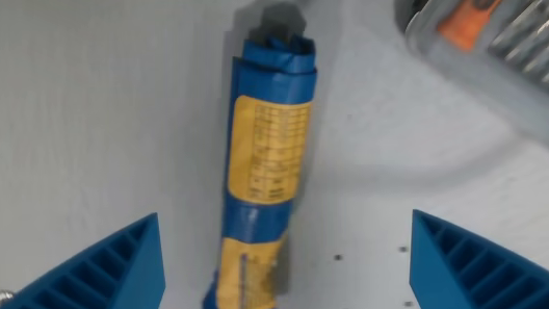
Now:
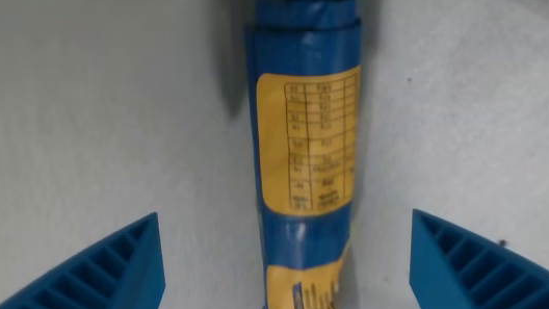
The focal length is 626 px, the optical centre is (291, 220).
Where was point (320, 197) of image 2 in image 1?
[270, 191]
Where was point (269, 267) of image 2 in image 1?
[225, 239]
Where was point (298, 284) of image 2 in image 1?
[245, 254]
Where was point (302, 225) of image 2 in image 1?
[254, 210]
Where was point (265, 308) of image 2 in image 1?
[217, 270]
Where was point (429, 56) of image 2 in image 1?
[366, 101]
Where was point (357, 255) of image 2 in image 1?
[293, 241]
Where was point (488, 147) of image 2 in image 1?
[401, 174]
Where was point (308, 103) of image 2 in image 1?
[271, 122]
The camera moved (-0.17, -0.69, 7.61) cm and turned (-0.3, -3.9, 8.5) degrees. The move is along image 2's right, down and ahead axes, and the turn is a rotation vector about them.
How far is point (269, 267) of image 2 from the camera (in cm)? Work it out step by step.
Match in image 1: (225, 239)
Lens distortion: small
Corrected for the turn = (225, 239) rotated by (0.3, 3.9, -8.5) degrees = (271, 242)
Parallax in y = 242 - 267 = -25 px
Pixels from centre = 242 - 220 = 22 px
Depth = (focal length * move down - pixels from centre * move ahead) / parallax = (626 * (-0.69) - 22 * 7.61) / (-25) = (-431.94 - 167.42) / (-25) = -599.36 / (-25) = 24.0 cm
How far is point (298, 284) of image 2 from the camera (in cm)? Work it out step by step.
Match in image 1: (245, 254)
Lens distortion: small
Corrected for the turn = (245, 254) rotated by (0.3, 3.9, -8.5) degrees = (293, 254)
Parallax in y = 254 - 284 = -30 px
Pixels from centre = 254 - 220 = 34 px
Depth = (focal length * move down - pixels from centre * move ahead) / parallax = (626 * (-0.69) - 34 * 7.61) / (-30) = (-431.94 - 258.74) / (-30) = -690.68 / (-30) = 23.0 cm
